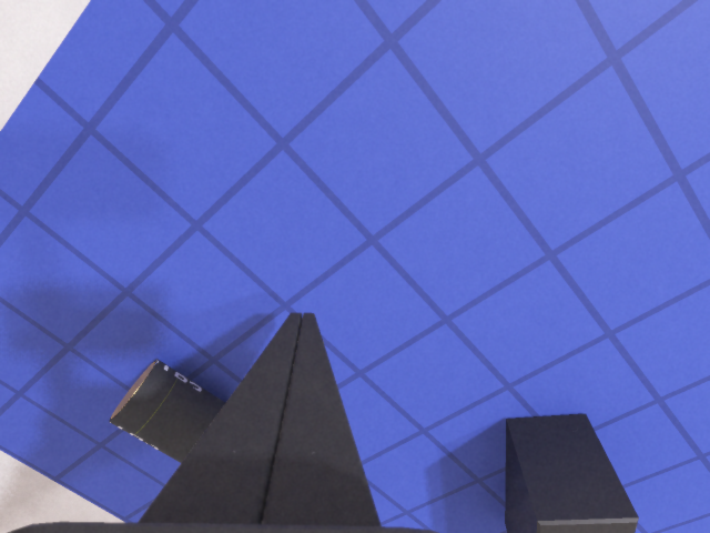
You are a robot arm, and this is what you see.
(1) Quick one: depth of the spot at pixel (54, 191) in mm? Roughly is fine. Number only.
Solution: 177
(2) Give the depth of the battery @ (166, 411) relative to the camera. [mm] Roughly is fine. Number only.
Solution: 196
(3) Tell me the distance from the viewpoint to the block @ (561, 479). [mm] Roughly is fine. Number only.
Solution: 190
